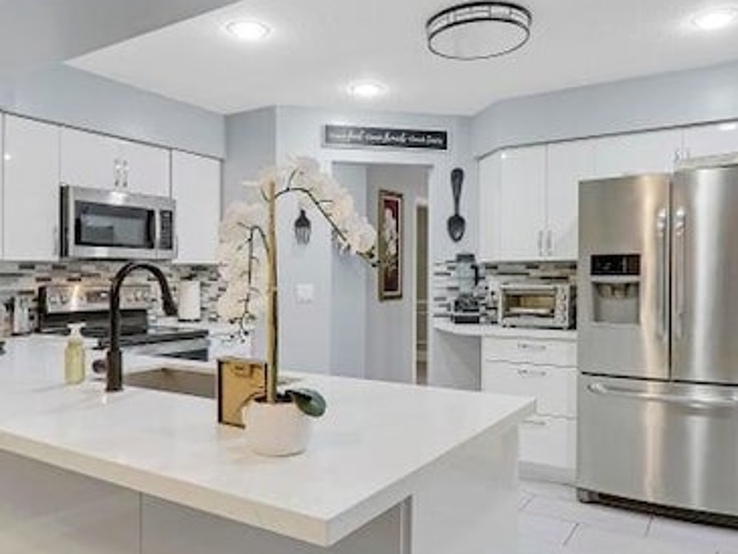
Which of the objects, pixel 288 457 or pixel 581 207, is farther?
pixel 581 207

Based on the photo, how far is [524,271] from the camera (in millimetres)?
4555

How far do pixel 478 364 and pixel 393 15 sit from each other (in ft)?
8.91

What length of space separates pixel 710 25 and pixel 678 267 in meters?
1.15

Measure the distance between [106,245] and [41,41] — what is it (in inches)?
65.9

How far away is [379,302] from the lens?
5847 millimetres

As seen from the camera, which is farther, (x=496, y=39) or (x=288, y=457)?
(x=496, y=39)

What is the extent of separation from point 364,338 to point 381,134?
1.72 m

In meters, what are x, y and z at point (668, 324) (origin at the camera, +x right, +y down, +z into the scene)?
(1.52, 0.24, 3.27)

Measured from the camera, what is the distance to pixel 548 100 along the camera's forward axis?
410 cm

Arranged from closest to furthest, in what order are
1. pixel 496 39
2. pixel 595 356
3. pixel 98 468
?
1. pixel 98 468
2. pixel 496 39
3. pixel 595 356

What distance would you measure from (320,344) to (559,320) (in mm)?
1614

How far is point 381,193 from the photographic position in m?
5.95

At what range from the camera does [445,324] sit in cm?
469

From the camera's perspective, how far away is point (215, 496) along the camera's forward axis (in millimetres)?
1064

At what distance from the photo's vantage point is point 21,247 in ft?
11.0

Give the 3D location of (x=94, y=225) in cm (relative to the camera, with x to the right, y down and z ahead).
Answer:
(-160, -30, 368)

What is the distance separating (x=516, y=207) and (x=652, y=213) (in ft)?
3.50

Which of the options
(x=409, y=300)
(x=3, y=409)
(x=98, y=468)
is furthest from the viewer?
(x=409, y=300)

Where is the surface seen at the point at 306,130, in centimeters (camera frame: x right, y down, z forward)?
(-44, -101, 440)

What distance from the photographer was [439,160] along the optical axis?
463cm

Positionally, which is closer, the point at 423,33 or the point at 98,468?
the point at 98,468

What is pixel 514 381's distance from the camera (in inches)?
155
